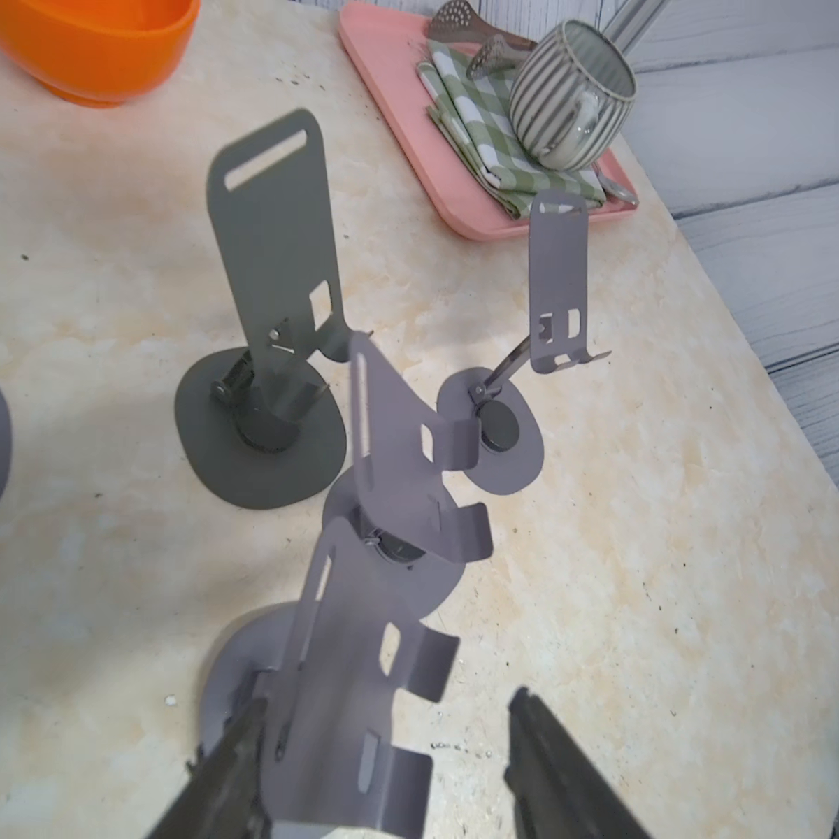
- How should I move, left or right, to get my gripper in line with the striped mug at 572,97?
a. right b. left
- a
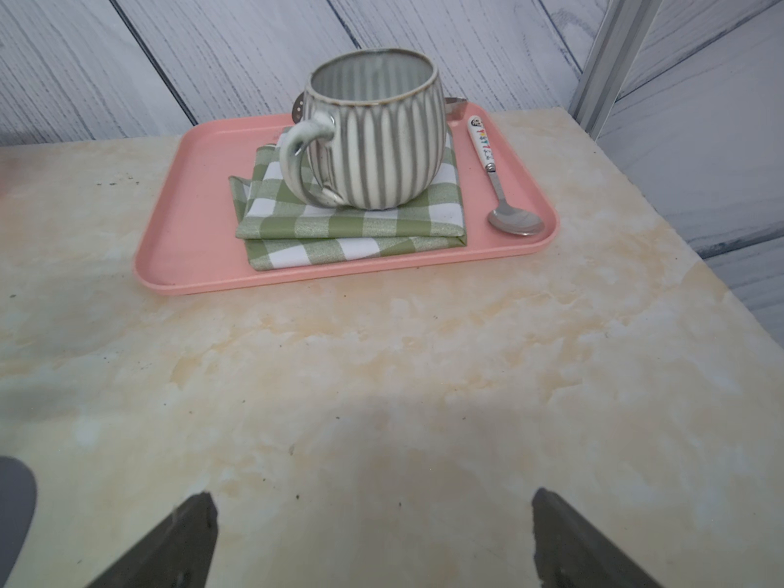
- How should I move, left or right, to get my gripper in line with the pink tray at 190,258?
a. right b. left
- b
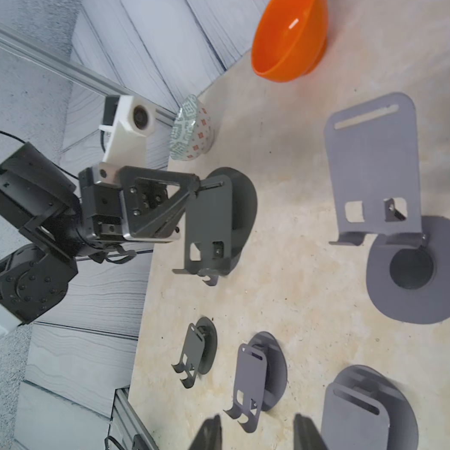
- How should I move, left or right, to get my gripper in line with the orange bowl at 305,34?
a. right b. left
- a
